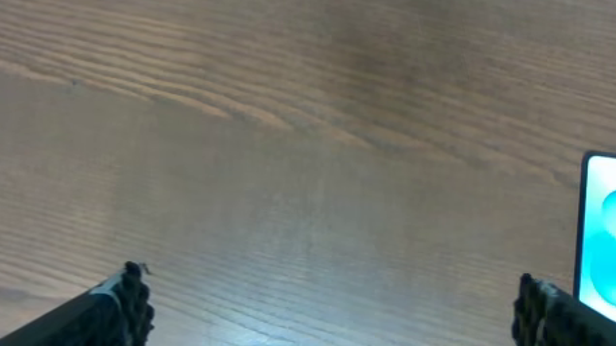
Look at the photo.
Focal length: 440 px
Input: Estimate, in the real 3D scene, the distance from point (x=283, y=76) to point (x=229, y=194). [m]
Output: ~0.120 m
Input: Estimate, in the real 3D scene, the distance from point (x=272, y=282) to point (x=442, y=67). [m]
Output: ~0.249 m
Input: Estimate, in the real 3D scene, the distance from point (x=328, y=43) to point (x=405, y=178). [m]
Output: ~0.146 m
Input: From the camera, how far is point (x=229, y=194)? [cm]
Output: Somewhere near 40.0 cm.
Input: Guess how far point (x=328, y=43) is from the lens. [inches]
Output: Roughly 16.2 in from the viewpoint.
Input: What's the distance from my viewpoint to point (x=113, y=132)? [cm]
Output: Estimated at 41.4 cm.
